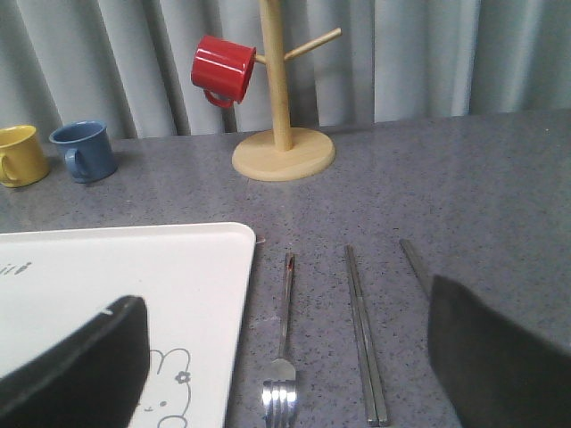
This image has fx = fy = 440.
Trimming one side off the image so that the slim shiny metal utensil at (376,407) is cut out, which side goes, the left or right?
right
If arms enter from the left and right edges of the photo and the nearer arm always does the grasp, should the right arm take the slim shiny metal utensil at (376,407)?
yes
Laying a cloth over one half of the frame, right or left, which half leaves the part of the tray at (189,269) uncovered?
right
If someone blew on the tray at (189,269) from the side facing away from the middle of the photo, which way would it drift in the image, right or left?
right
